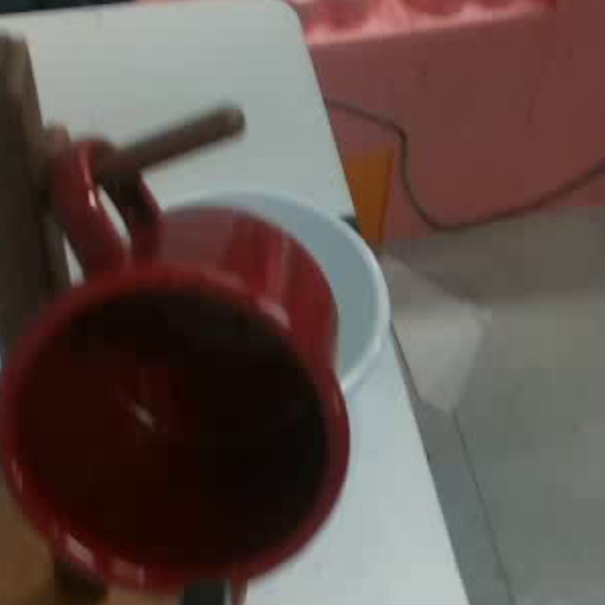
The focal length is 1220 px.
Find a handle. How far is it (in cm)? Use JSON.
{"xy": [92, 235], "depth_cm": 32.9}
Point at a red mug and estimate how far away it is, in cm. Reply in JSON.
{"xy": [168, 409], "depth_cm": 43.0}
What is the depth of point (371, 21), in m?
1.151
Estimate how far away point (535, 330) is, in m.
1.358
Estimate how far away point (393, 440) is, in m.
0.608
